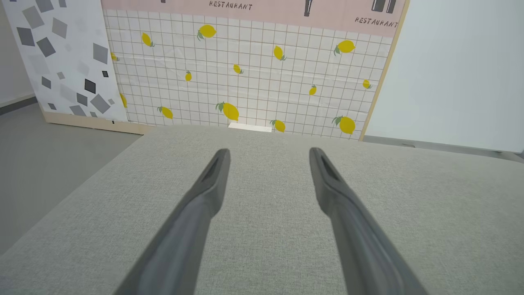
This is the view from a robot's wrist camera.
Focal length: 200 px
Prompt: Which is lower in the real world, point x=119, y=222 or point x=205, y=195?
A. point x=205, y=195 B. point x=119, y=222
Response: B

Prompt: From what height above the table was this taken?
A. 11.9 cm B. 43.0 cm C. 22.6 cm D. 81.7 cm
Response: C

